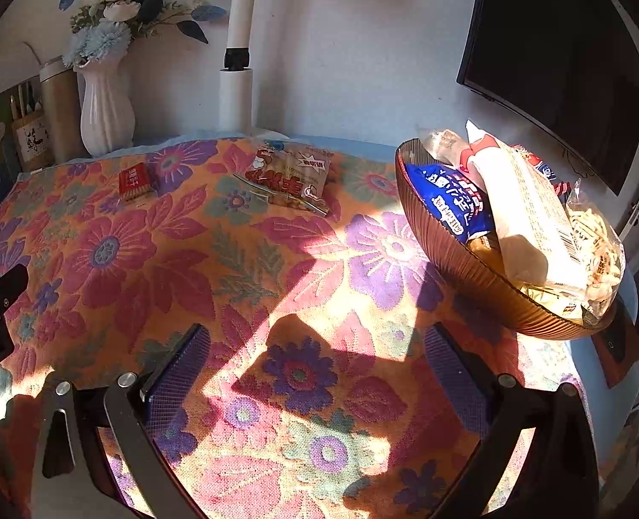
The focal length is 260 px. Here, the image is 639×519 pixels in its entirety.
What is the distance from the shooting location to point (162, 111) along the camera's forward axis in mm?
329

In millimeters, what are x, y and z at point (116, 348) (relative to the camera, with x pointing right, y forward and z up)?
(-125, 119, -56)

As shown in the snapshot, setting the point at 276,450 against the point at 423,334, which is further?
the point at 423,334

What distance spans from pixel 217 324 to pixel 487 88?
0.442m

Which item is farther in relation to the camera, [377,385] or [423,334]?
[423,334]

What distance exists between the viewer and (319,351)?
14.9cm

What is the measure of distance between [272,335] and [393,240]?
13.9 cm

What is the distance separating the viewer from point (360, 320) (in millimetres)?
168

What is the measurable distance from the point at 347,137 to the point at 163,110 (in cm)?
32.6

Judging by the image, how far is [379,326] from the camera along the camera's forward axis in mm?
165

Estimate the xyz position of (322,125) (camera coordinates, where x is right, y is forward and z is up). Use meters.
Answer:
(0.006, 0.403, 0.227)

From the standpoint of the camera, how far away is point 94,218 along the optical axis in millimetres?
190

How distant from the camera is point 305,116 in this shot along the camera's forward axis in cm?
38.9

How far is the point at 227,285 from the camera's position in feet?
0.558

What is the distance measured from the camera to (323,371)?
14.0 centimetres

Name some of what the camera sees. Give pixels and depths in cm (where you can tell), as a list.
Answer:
- dark monitor [560,65]
- brown ribbed bowl [462,272]: 13.9 cm

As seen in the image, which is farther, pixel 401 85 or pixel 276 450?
pixel 401 85

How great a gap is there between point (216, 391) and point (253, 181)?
0.560 ft
